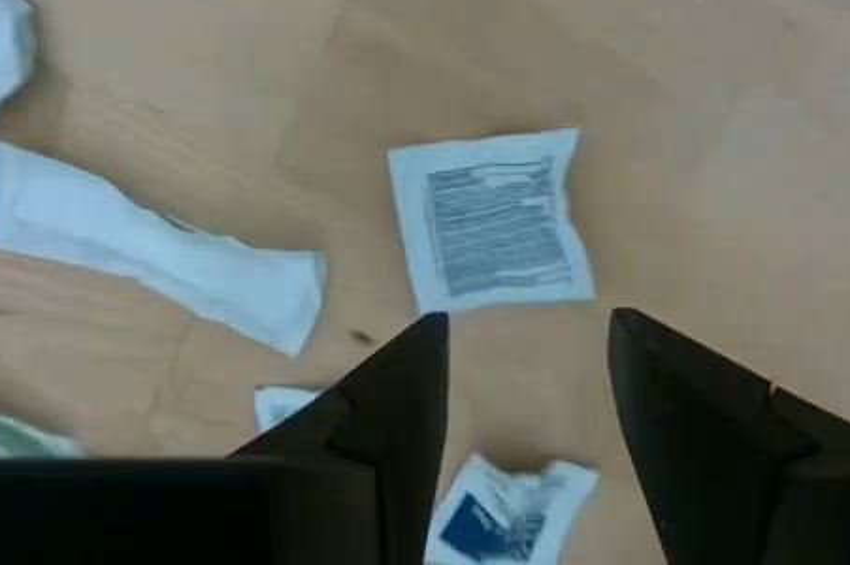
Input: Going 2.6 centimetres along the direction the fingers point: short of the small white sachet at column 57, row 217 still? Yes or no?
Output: Yes
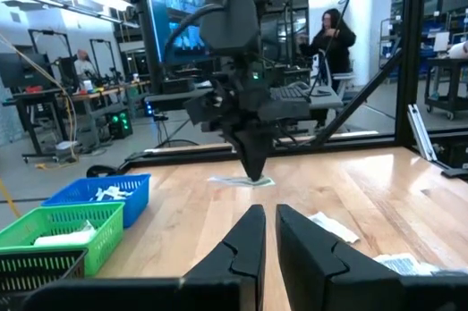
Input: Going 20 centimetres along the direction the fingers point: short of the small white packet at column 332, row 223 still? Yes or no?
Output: Yes
